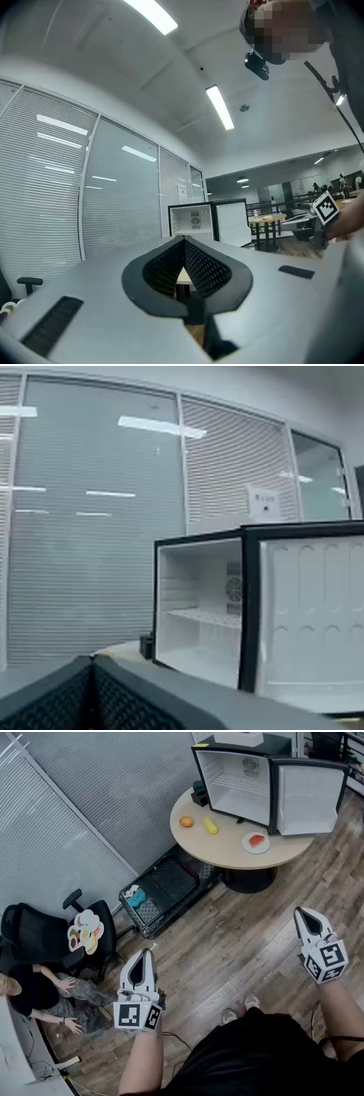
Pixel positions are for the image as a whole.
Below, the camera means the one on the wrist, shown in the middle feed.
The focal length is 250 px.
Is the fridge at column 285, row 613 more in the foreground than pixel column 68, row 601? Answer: Yes.
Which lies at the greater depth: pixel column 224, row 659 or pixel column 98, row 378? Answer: It's pixel column 98, row 378.
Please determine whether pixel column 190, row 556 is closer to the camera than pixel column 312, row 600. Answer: No.
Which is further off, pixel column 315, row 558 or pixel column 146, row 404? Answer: Looks like pixel column 146, row 404.
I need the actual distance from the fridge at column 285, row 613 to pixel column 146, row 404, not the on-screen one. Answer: About 160.2 cm, straight-line.
